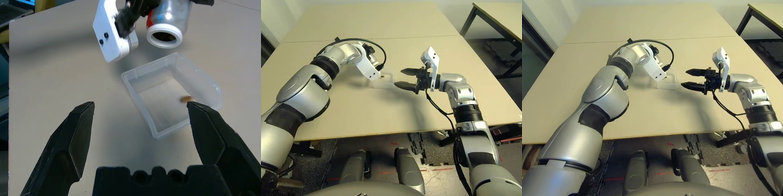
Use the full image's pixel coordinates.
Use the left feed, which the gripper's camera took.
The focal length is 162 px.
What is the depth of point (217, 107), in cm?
23.4
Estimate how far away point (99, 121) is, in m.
0.25
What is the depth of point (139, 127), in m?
0.24
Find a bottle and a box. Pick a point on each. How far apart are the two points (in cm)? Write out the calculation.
Bottle: pixel (169, 21), depth ≈ 20.2 cm
Box: pixel (171, 96), depth ≈ 26.4 cm
Difference in the image plane ≈ 9.6 cm
Depth difference = 26.4 - 20.2 = 6.2 cm
Distance = sqrt(difference in the image plane^2 + depth difference^2) = sqrt(9.6^2 + 6.2^2) = 11.4 cm
